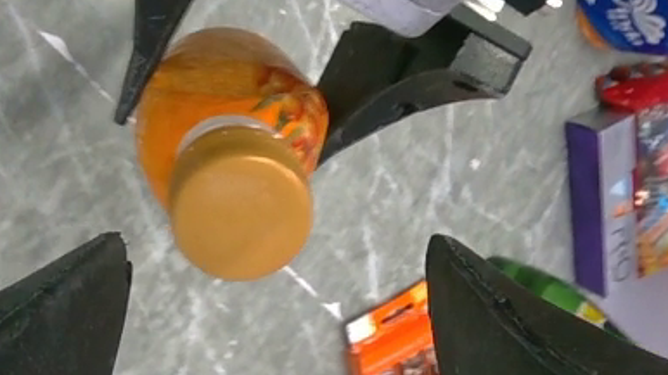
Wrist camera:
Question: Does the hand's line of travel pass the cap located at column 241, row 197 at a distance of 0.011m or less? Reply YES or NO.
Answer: NO

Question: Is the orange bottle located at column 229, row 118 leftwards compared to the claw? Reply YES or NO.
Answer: YES

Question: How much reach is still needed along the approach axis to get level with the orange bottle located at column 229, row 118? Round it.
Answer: 6cm

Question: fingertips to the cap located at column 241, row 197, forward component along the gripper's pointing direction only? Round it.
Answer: 3cm

